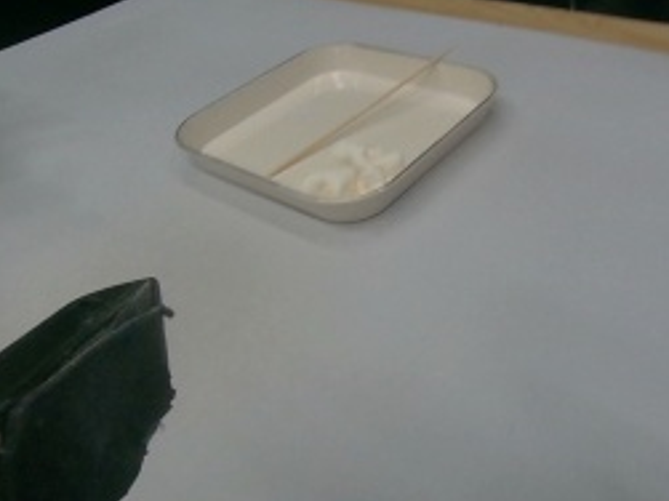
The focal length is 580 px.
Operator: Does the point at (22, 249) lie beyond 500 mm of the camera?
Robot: no
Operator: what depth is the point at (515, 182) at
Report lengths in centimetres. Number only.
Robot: 28.8
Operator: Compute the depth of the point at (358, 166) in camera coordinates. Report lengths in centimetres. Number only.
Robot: 31.8
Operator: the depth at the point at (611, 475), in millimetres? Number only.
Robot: 169
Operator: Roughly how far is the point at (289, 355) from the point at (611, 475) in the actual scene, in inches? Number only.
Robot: 4.8
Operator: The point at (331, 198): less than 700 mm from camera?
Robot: yes
